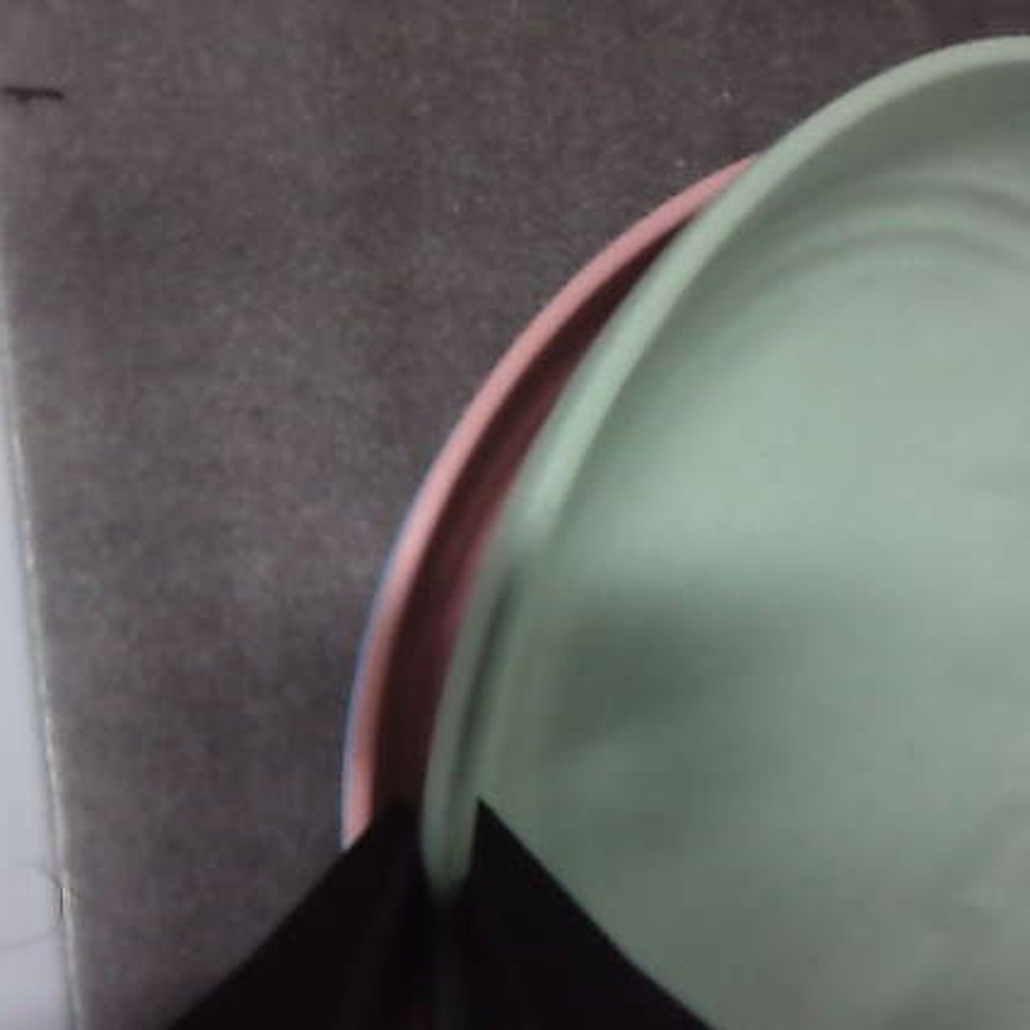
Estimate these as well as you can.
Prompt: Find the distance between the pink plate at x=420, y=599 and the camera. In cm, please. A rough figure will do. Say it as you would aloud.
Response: Fourteen centimetres

